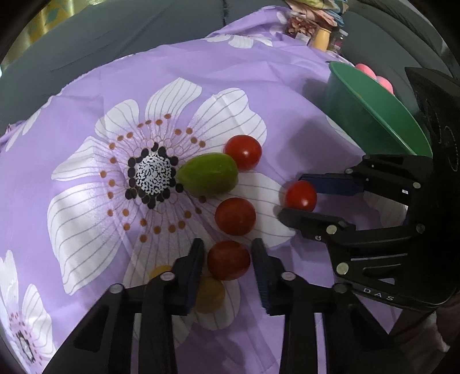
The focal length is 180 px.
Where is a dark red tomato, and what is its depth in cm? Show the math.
Location: (243, 148)
Opposite edges: (232, 137), (256, 165)
Apparent size = √((256 − 232)² + (165 − 137)²) = 37 px
Physical size ≈ 3.1 cm
Distance from the camera = focal length × physical size / apparent size = 180 × 3.1 / 37 = 15.1 cm
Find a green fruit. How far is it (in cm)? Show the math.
Location: (210, 173)
Opposite edges: (177, 179), (237, 169)
Apparent size = √((237 − 177)² + (179 − 169)²) = 61 px
Physical size ≈ 4.6 cm
Distance from the camera = focal length × physical size / apparent size = 180 × 4.6 / 61 = 13.6 cm
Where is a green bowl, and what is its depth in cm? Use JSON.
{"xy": [371, 114], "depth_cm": 11.5}
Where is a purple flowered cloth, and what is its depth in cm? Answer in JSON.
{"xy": [95, 206], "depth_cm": 11.3}
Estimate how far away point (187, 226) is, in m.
0.132
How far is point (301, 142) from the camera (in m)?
0.163
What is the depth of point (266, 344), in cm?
9.3
